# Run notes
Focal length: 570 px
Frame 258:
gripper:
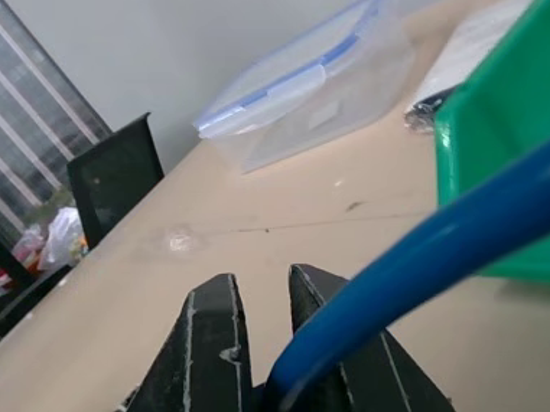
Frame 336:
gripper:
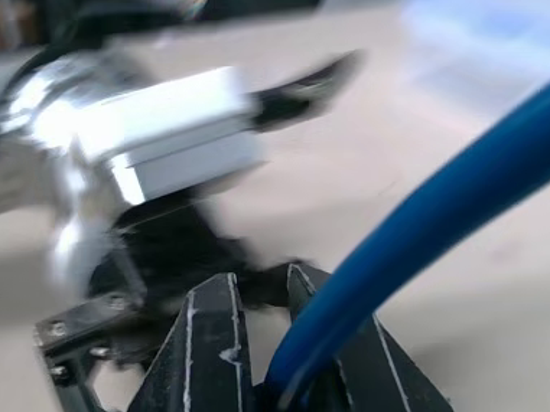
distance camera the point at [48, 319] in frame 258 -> roughly 59.5 cm
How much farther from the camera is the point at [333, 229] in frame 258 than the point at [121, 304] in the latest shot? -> 20.7 cm
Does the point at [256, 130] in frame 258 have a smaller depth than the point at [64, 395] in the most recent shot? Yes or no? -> no
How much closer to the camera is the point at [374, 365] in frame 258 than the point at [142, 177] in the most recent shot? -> 7.8 cm
